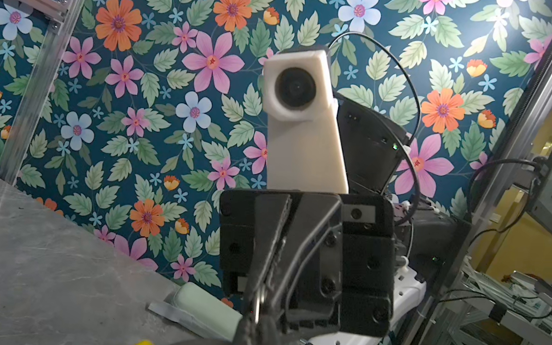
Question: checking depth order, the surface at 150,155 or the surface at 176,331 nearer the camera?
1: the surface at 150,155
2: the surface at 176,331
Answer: 2: the surface at 176,331

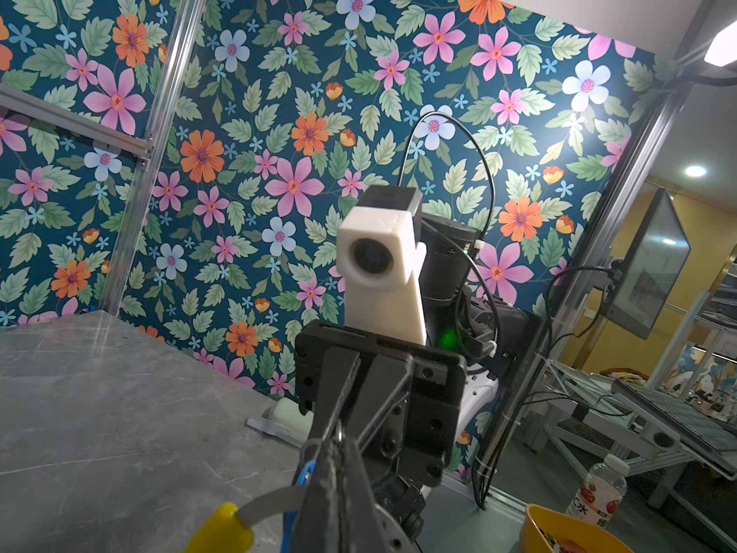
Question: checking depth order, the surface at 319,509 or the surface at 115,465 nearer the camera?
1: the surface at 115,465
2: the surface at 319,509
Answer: 2: the surface at 319,509

